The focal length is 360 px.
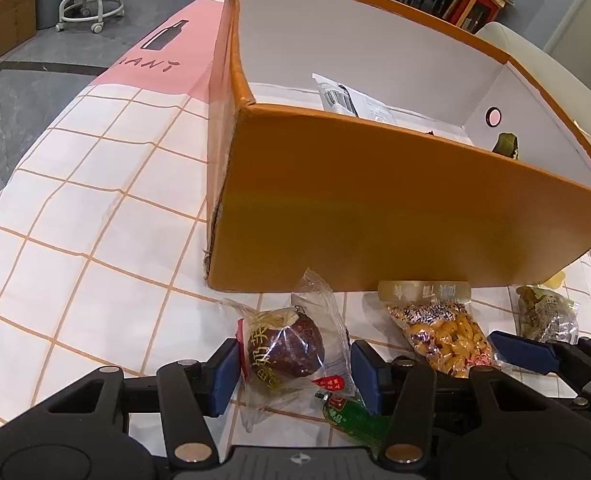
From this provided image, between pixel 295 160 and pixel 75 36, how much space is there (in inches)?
56.82

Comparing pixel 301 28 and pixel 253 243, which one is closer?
pixel 253 243

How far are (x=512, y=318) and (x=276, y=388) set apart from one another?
0.197 metres

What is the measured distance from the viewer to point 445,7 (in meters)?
2.308

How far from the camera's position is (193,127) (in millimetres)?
249

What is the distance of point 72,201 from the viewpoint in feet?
0.612

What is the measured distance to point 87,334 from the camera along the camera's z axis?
0.148 metres

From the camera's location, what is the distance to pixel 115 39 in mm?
1039

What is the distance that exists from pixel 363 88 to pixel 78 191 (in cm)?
26.3

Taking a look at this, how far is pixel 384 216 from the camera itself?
0.144 metres

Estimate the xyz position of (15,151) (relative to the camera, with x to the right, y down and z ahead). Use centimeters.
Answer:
(-67.6, -22.7, 65.2)

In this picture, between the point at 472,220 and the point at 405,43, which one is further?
the point at 405,43

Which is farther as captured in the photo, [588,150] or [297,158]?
[588,150]

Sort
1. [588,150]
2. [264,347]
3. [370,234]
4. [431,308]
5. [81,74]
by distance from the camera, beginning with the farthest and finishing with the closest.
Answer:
[81,74], [588,150], [431,308], [370,234], [264,347]

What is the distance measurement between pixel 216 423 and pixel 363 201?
0.114 m

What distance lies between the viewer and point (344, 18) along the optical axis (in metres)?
0.256

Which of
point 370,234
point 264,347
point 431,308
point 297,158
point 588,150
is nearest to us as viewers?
point 297,158

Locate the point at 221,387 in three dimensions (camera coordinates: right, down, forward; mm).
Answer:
(-23, 45, 102)

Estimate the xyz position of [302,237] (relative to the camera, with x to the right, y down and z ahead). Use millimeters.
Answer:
(3, -1, 149)

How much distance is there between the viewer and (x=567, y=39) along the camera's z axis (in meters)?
1.615

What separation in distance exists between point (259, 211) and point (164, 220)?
0.297 feet

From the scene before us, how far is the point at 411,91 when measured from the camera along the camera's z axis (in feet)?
1.075

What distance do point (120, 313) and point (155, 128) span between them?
0.143 m
